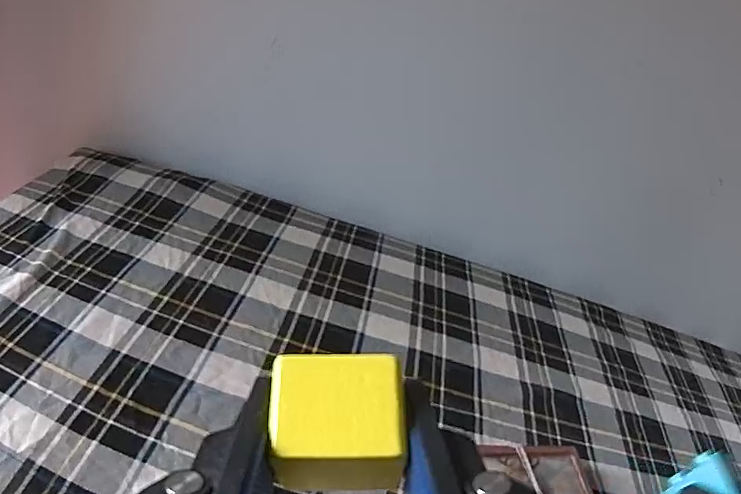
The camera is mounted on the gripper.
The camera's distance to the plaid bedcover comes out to 196 millimeters.
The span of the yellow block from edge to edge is 29 millimeters.
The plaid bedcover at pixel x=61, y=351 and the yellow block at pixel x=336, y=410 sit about 161 millimeters from each other.
